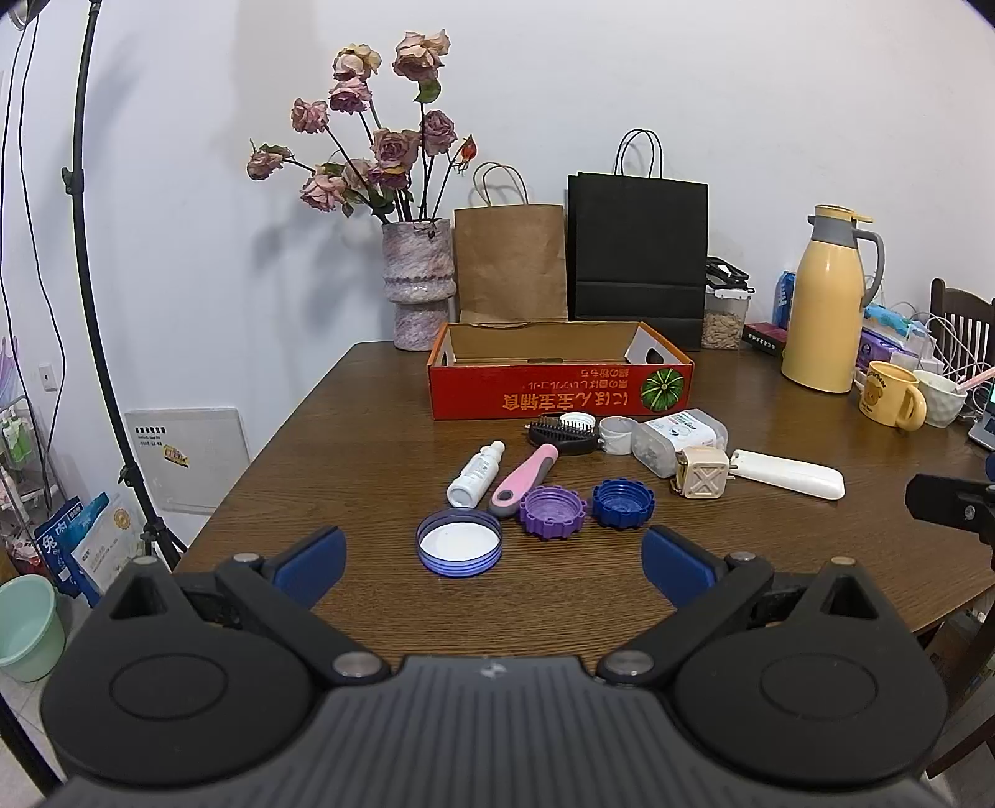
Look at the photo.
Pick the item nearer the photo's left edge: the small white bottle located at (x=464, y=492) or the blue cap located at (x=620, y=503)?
the small white bottle
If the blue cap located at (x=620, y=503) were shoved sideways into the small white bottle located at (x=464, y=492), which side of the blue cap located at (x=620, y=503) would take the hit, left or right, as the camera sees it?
left
